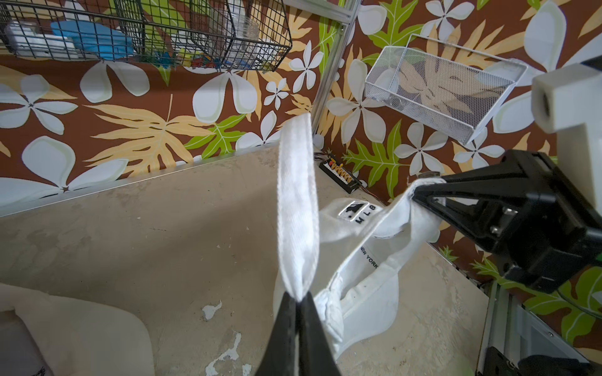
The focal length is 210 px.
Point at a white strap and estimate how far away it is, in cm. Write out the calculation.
Position in the image: (298, 196)
Opposite edges: (297, 116), (298, 301)
Size in pixels = √((298 − 297)² + (301 − 116)²) = 185 px
Actual size ≈ 7.7 cm
Distance = focal length × actual size ÷ size in pixels = 210 × 7.7 ÷ 185 = 8.7 cm
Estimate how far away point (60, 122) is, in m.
0.368
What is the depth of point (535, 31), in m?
0.405
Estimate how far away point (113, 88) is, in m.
0.387
